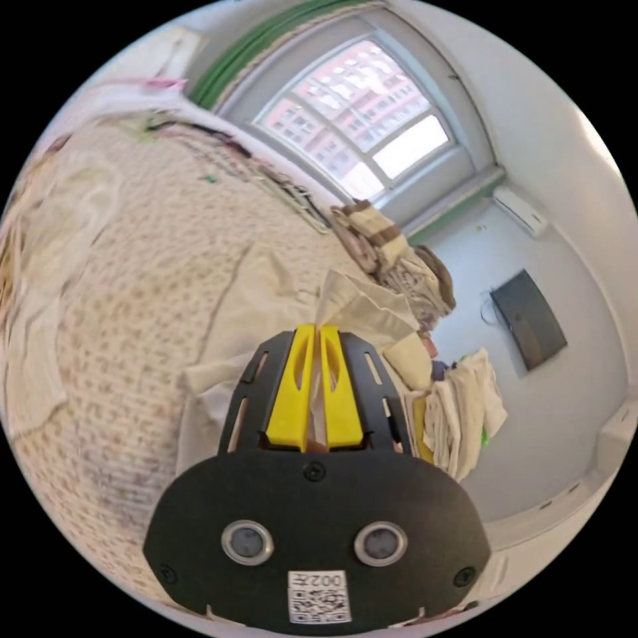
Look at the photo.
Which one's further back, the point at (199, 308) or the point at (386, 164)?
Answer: point at (386, 164)
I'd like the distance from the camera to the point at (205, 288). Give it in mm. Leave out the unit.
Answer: 237
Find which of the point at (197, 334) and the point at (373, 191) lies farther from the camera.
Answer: point at (373, 191)
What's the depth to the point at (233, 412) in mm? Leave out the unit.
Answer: 67
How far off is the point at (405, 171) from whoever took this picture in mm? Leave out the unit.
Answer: 1833
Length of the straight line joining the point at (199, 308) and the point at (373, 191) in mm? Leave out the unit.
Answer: 2742
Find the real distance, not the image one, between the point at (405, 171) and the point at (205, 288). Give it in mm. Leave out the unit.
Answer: 2839
